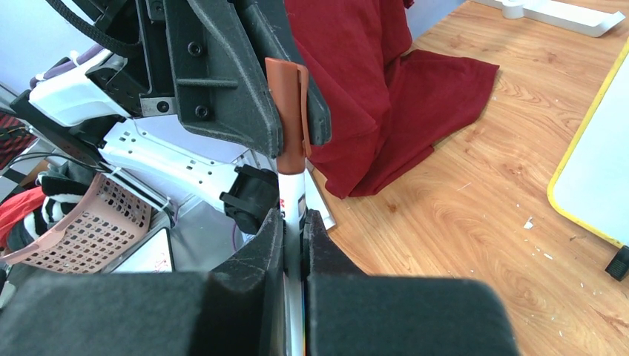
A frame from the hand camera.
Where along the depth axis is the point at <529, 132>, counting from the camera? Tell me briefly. That's 44.3 cm.
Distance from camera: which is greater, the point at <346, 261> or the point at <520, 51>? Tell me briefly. The point at <520, 51> is deeper.
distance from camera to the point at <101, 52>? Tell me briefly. Roughly 29.8 cm from the viewpoint.
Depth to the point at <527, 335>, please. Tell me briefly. It's about 31.3 cm away.
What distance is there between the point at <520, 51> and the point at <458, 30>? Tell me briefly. That's roughly 15.9 cm.
